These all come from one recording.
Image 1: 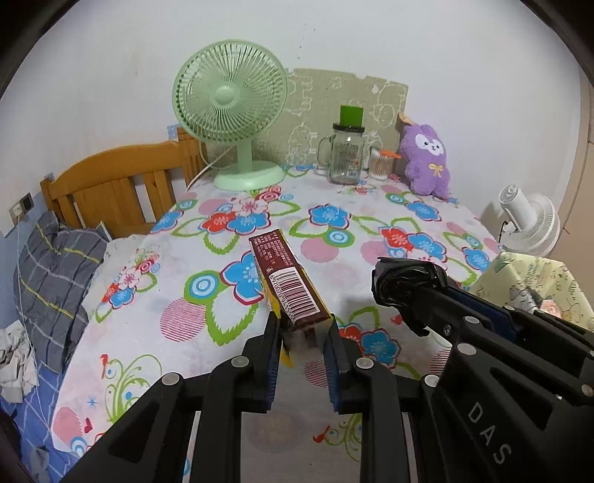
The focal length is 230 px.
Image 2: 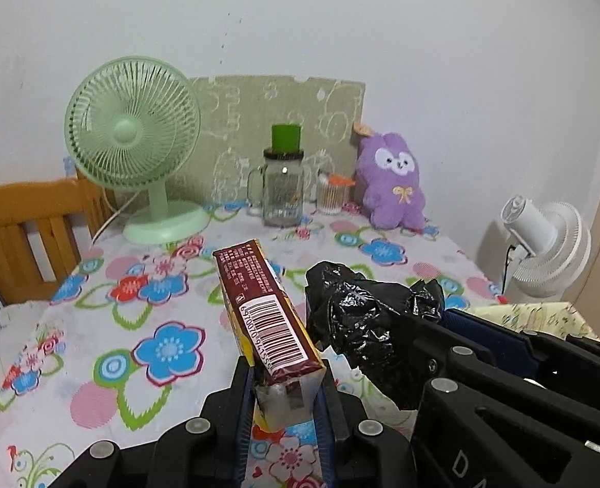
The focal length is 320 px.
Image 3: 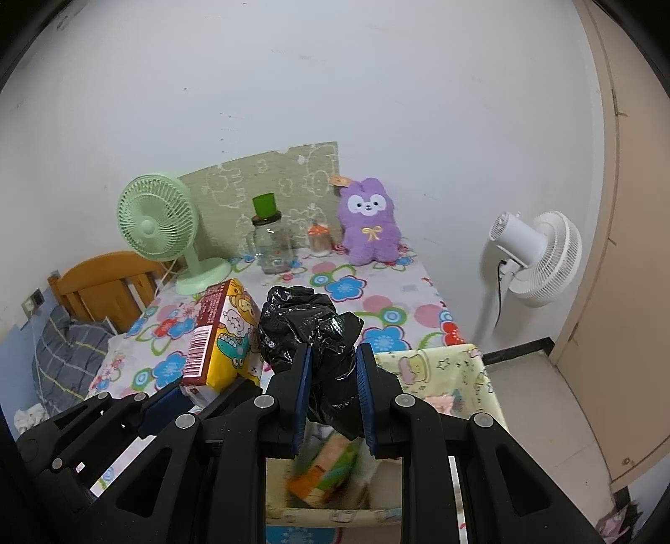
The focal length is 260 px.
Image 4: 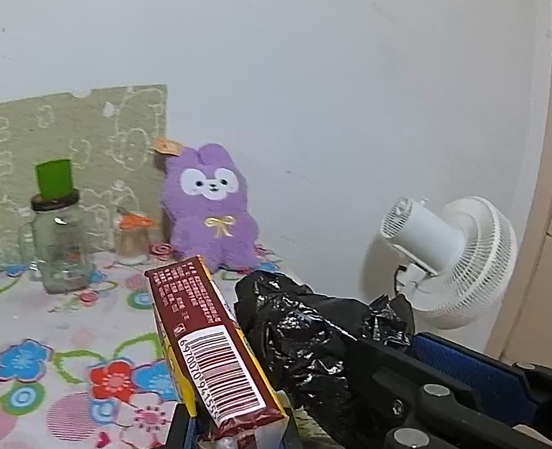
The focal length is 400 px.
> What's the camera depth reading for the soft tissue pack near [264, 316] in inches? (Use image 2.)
4.2
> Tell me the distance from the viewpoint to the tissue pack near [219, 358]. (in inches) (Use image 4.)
4.0
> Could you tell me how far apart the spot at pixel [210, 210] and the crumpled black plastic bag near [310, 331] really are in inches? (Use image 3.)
26.9
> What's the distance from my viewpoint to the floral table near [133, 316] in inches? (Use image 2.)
13.8
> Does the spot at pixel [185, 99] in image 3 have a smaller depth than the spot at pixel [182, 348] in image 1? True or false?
False.
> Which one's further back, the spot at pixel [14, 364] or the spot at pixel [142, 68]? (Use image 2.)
spot at pixel [142, 68]
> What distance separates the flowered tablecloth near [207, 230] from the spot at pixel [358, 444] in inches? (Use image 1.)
13.8
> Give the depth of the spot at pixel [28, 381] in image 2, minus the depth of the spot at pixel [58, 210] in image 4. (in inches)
-9.9
